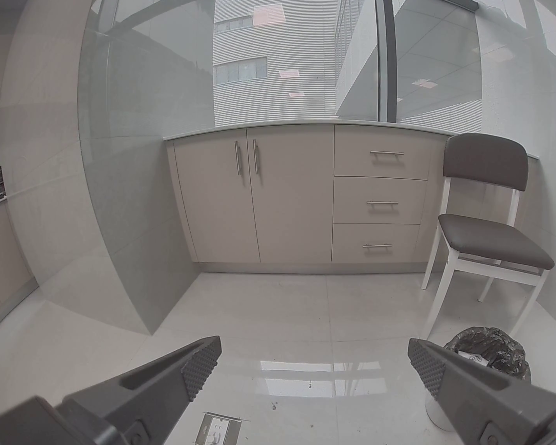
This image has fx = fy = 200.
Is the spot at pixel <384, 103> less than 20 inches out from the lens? No
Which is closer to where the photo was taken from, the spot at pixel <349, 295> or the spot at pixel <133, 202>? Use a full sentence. Measured from the camera, the closer of the spot at pixel <349, 295> and the spot at pixel <133, 202> is the spot at pixel <133, 202>.
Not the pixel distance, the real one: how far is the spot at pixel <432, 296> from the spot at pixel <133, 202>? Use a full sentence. The Euclidean distance from the spot at pixel <432, 296> to the spot at pixel <133, 202> measures 56.4 inches.
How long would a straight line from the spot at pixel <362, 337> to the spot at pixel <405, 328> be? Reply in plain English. Straight-line distance, the spot at pixel <362, 337> to the spot at pixel <405, 328>: 7.9 inches.
